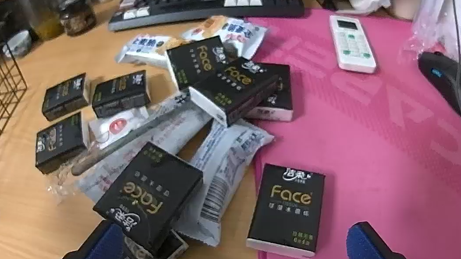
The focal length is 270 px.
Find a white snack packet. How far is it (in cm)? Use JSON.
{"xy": [224, 156], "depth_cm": 19.6}
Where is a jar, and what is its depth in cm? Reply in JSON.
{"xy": [77, 17], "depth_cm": 36.6}
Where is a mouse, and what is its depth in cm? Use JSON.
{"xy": [437, 67], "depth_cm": 25.4}
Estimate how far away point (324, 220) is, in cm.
19.0
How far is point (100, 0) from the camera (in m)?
0.466
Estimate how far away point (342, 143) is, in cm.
22.8
